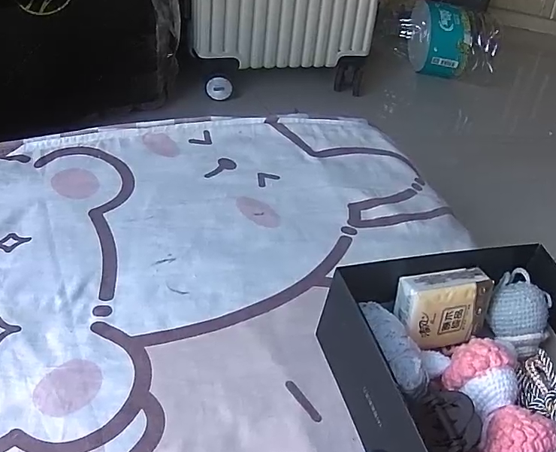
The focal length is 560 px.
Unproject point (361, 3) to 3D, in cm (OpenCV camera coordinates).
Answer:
(16.9, -42.3, 100.4)

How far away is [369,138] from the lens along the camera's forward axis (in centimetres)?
64.6

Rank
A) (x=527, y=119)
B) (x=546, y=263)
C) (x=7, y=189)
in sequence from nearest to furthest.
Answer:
1. (x=546, y=263)
2. (x=7, y=189)
3. (x=527, y=119)

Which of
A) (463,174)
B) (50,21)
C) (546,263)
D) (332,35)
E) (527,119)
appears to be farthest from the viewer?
(527,119)

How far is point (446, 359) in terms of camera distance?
37.6 centimetres

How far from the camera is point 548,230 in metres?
0.886

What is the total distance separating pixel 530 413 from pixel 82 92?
2.616ft

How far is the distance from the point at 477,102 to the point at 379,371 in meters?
1.033

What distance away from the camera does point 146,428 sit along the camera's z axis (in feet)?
1.093

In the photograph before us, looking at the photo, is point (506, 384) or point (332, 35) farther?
point (332, 35)

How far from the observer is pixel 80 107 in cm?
88.0

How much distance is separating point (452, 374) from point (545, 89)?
128.2 centimetres

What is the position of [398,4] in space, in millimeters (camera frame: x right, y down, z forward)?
(307, -541, 1280)

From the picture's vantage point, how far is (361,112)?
1.062m

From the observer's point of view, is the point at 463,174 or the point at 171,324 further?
the point at 463,174

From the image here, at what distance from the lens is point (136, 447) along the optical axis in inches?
12.67

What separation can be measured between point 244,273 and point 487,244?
1.676 feet

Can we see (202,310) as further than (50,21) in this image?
No

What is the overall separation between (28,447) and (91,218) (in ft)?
0.744

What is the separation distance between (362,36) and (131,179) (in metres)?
0.692

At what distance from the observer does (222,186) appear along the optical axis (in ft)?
1.768

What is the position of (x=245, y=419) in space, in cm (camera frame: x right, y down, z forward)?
(-1.9, 12.5, 35.0)

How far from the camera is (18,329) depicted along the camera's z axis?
0.377 m
